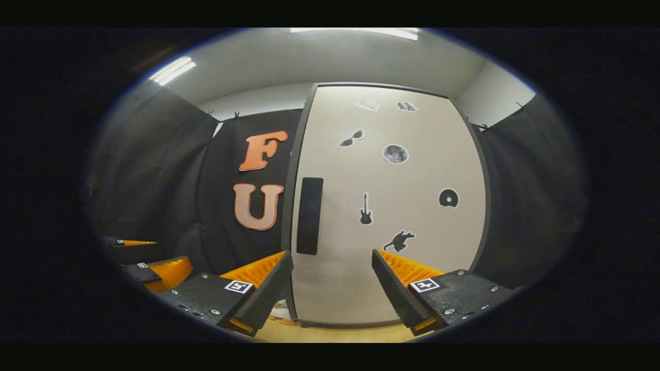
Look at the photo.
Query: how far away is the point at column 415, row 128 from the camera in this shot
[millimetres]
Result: 282
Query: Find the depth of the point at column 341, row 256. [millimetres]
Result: 244
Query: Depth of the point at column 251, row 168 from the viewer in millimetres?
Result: 819
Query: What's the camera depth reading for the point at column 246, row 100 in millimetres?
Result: 1322
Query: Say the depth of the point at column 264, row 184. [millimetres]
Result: 808
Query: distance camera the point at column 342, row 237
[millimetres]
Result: 252
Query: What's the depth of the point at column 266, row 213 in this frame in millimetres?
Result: 798
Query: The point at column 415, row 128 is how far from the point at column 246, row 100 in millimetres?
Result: 1754
